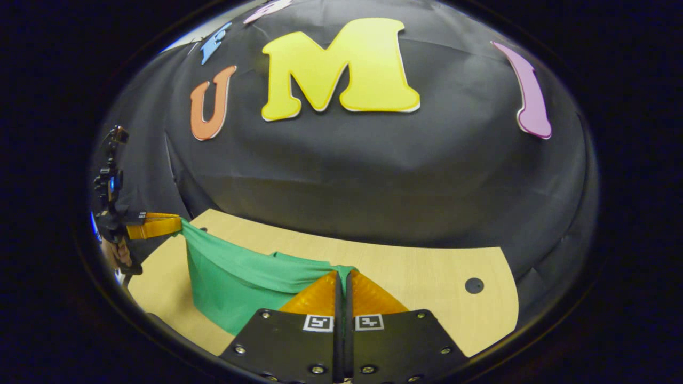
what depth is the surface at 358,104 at approx. 27.4 centimeters
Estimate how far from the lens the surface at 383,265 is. approx. 34.9 centimeters
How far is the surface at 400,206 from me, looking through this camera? approx. 34.9 centimeters
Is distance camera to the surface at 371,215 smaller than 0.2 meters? no
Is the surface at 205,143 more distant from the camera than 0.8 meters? no
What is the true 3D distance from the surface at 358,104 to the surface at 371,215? approx. 26.8 centimeters
